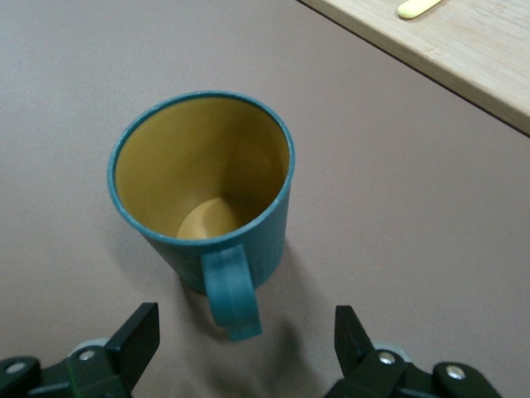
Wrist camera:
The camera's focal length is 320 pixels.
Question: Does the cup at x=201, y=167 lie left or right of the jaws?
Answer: left

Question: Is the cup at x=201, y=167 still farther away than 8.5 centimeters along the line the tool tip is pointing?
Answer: no

